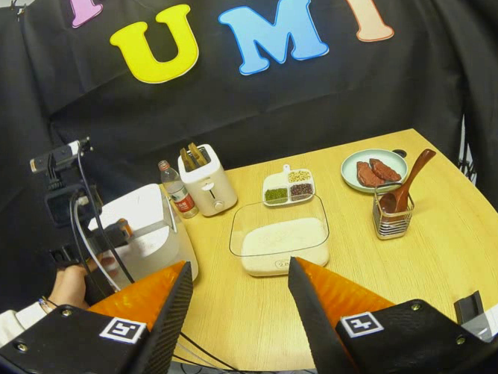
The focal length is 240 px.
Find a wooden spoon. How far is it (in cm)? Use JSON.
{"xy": [394, 201], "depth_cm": 42.1}
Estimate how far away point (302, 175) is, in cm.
74.8
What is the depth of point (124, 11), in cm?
67.8
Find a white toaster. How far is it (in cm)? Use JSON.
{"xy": [212, 193], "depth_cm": 69.0}
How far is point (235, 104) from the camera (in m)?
0.892
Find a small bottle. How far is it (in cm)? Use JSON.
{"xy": [172, 182], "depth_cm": 69.3}
